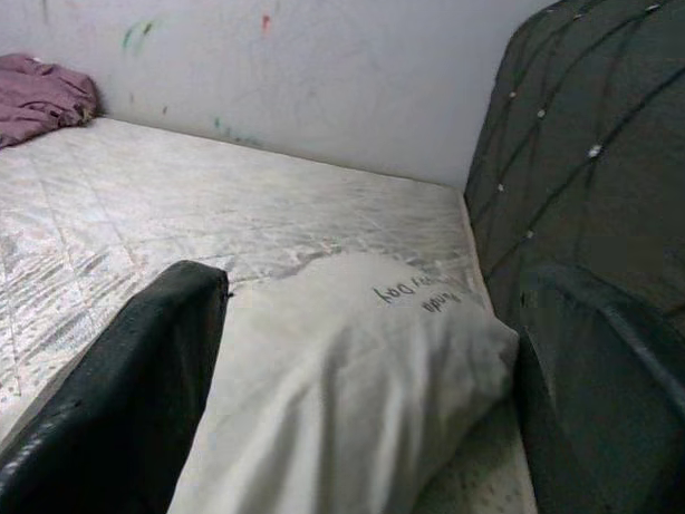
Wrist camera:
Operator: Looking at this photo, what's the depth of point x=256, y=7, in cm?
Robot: around 126.5 centimeters
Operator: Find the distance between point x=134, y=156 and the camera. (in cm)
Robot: around 121.8 centimeters
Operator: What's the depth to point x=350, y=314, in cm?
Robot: around 48.6 centimeters
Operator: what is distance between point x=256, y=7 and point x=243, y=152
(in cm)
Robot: around 40.2 centimeters
